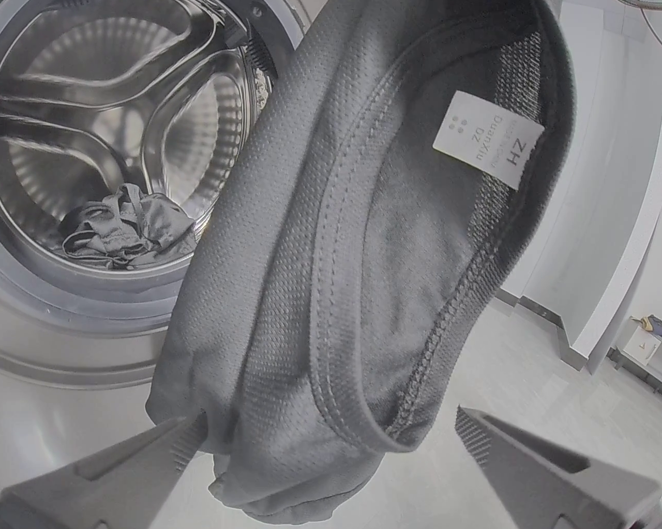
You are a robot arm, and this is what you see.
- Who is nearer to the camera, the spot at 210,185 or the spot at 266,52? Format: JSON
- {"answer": "spot at 266,52"}
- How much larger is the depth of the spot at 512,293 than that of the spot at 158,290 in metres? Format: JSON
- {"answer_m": 1.784}
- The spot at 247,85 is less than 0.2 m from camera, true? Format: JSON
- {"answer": false}
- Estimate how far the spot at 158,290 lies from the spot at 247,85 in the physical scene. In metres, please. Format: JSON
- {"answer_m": 0.435}
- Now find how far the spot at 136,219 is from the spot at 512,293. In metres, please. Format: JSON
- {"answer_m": 2.528}
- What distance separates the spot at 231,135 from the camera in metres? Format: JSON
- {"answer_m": 0.483}
